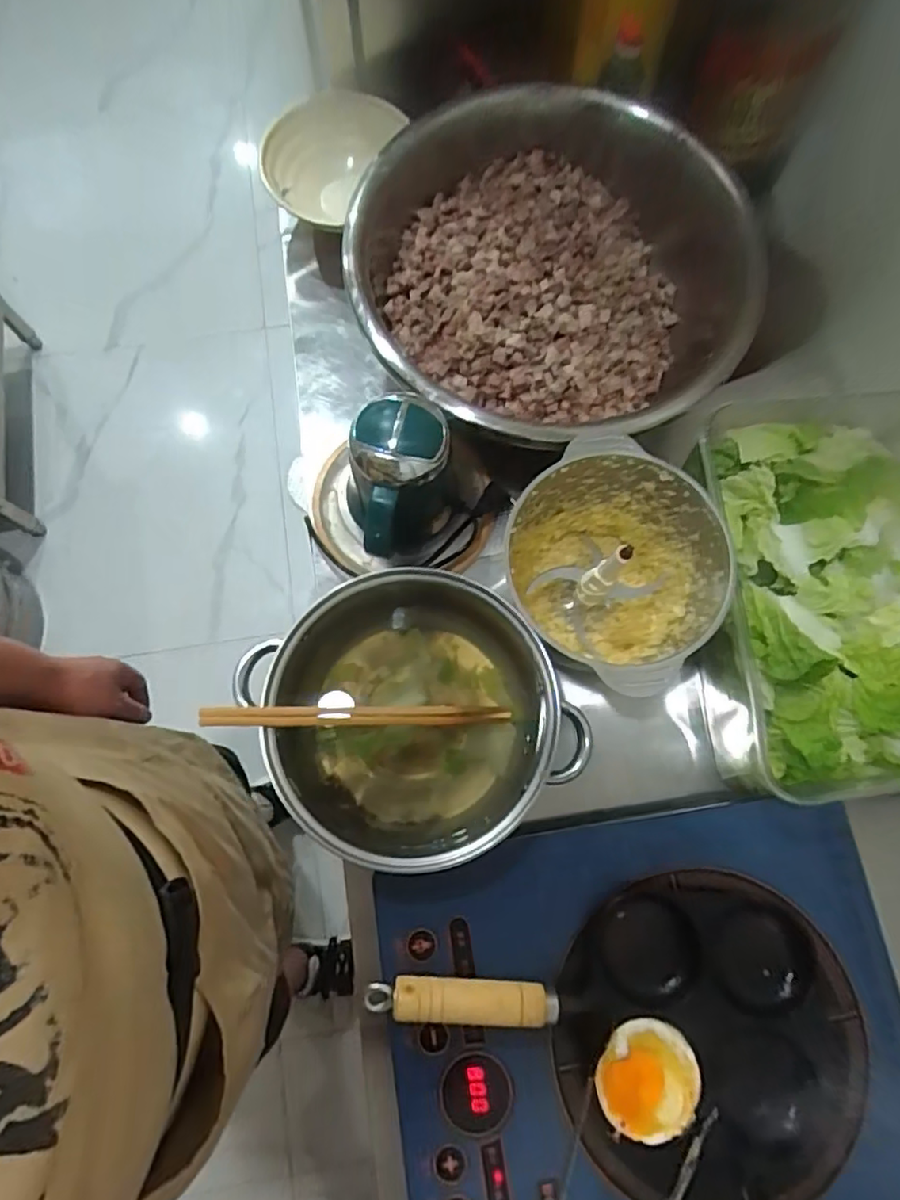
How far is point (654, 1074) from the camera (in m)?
0.447
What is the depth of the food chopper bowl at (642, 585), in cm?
57.5
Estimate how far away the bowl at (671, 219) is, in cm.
63.3
